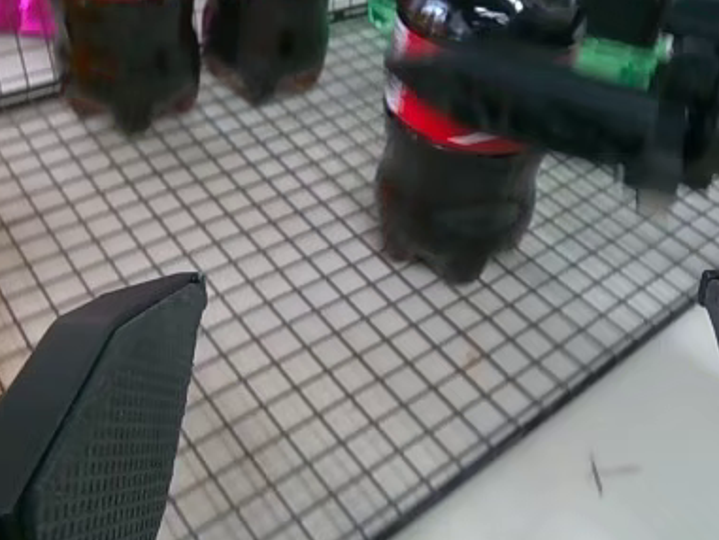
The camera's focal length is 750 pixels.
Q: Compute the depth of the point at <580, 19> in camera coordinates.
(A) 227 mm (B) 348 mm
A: A
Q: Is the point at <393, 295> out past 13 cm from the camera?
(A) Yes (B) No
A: A
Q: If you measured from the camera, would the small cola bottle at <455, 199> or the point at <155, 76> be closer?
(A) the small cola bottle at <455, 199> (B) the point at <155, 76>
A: A
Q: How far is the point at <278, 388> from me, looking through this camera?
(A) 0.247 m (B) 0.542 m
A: A
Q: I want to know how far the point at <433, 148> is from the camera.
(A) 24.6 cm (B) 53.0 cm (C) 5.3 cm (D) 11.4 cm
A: A
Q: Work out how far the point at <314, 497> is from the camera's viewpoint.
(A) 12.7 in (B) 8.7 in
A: B
